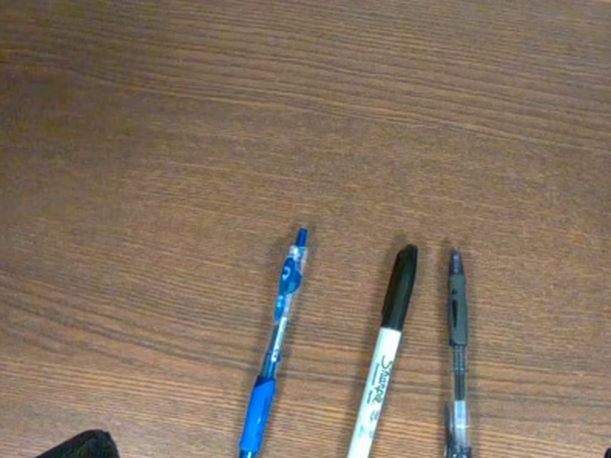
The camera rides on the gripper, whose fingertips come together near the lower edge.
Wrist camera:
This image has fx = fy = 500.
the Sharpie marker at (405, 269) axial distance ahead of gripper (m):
0.190
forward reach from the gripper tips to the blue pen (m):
0.151
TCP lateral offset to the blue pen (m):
0.058 to the left
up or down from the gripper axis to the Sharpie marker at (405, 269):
down
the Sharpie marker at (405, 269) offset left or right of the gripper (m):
0.020 to the right
